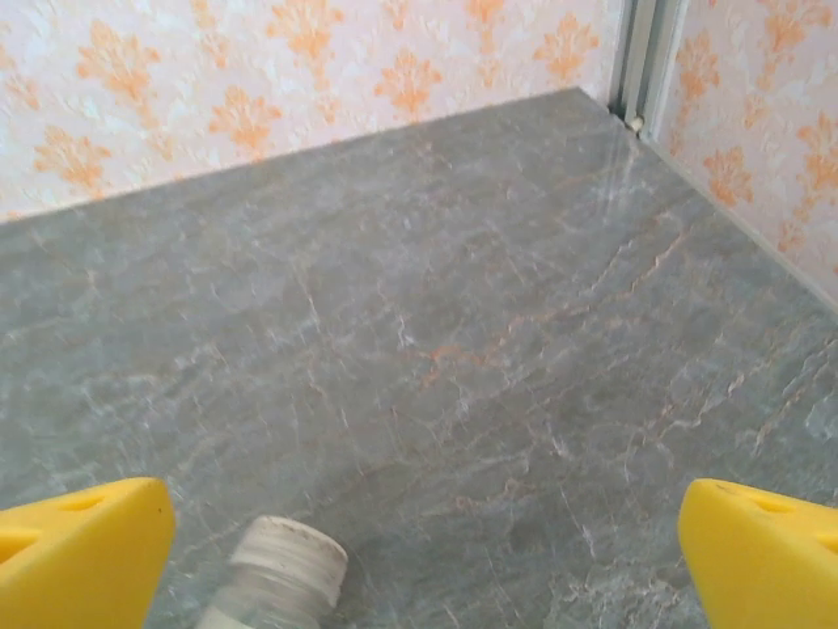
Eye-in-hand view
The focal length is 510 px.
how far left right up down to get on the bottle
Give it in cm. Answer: Left by 4.7 centimetres, down by 7.9 centimetres.
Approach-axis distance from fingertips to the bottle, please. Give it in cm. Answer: 4.7 centimetres.
